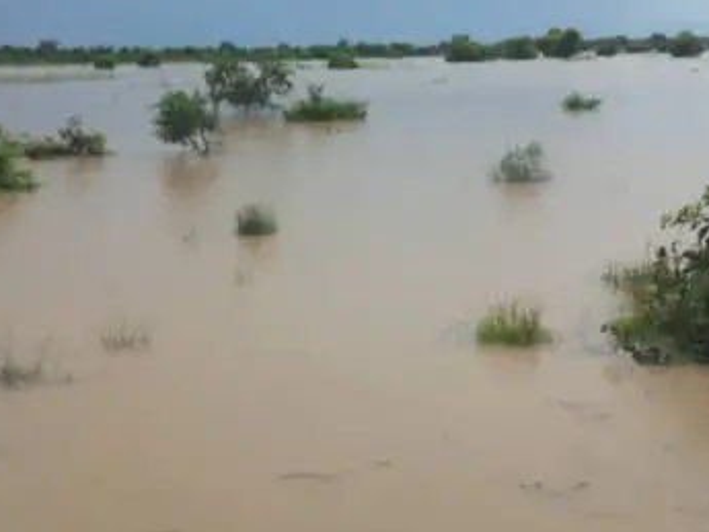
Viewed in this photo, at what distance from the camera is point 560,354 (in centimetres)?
727

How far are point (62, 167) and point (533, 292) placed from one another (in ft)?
35.0

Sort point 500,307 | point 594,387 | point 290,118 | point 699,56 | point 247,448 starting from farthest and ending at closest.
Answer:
1. point 699,56
2. point 290,118
3. point 500,307
4. point 594,387
5. point 247,448

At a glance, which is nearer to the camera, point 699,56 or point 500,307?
point 500,307

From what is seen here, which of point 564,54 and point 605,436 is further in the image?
point 564,54

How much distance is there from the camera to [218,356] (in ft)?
23.7

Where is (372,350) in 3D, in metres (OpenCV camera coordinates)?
(0.11, 0.51, 7.27)

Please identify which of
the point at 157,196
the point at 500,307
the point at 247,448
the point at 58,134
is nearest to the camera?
the point at 247,448

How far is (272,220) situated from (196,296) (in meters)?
3.02

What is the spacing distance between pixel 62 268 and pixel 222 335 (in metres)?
2.95

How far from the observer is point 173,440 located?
574 cm

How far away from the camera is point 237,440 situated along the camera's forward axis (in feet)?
18.8

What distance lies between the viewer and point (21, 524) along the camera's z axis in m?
4.73

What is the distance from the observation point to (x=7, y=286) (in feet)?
30.8

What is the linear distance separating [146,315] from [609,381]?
3309 mm

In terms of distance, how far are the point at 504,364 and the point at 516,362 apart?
0.10 m

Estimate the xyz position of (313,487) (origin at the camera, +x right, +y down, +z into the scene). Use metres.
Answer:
(-0.18, 0.96, 5.13)

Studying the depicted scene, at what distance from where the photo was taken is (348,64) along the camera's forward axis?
2117 inches

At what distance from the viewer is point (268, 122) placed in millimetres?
26141

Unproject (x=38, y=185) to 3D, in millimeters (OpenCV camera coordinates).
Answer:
(-4153, -1051, 15590)

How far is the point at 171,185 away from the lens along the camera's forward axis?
51.4 feet

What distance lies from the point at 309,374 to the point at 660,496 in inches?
92.6

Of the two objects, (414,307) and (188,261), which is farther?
(188,261)
